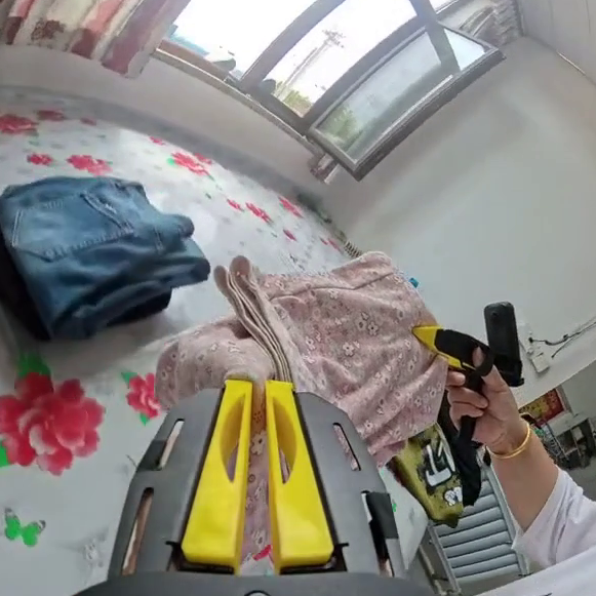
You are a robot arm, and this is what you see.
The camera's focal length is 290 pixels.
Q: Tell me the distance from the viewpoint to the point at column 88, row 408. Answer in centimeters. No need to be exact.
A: 28 cm
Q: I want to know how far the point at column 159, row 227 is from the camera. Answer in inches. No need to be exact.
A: 15 in
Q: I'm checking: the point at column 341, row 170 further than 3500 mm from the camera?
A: no
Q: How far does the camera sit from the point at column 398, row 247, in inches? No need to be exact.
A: 72 in
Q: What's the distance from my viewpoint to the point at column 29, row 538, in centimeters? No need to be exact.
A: 13 cm
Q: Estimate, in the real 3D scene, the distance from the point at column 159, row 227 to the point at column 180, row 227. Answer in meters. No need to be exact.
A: 0.04 m
